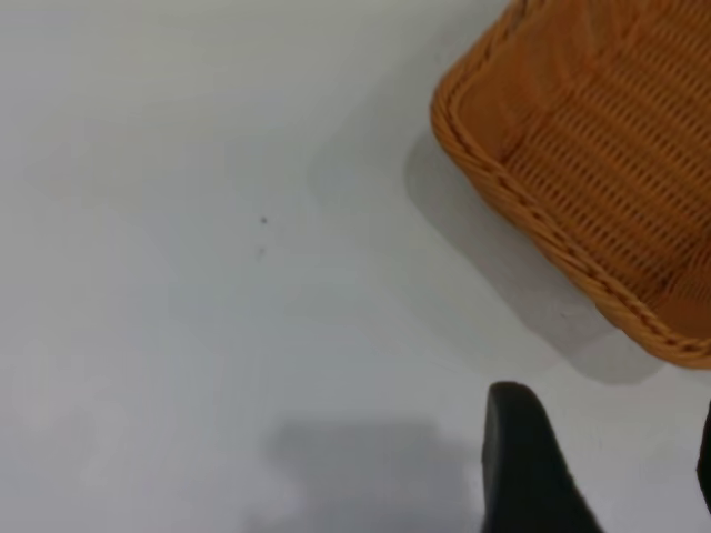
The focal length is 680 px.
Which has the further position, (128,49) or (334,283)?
(128,49)

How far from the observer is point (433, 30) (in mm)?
467

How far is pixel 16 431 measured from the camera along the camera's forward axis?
1.353 ft

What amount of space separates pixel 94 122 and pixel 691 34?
0.39 m

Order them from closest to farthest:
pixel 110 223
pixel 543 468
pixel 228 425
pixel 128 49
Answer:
pixel 543 468
pixel 228 425
pixel 110 223
pixel 128 49

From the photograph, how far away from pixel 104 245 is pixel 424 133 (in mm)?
219

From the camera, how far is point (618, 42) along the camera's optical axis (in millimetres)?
440

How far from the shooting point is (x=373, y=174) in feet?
1.45

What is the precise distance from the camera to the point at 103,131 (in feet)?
1.50

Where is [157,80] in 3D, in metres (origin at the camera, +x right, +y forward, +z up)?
(-0.140, 0.465, 0.132)

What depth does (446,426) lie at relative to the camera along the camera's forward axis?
0.40m

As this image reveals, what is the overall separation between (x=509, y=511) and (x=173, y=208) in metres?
0.39

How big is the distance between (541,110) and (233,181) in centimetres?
20.2

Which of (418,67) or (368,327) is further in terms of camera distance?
(418,67)

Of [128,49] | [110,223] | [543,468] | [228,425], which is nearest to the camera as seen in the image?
[543,468]

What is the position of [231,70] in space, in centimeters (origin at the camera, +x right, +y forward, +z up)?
(-8.9, 46.5, 13.9)

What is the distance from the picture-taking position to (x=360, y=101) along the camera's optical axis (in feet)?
1.49

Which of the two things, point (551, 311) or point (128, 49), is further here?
point (128, 49)

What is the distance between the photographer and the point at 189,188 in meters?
0.45

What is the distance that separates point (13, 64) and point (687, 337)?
0.46 metres

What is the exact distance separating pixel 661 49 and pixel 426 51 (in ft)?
0.49

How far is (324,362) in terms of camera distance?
41.2cm

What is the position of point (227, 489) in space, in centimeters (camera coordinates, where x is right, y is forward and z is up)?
(-7.9, 39.7, -12.5)
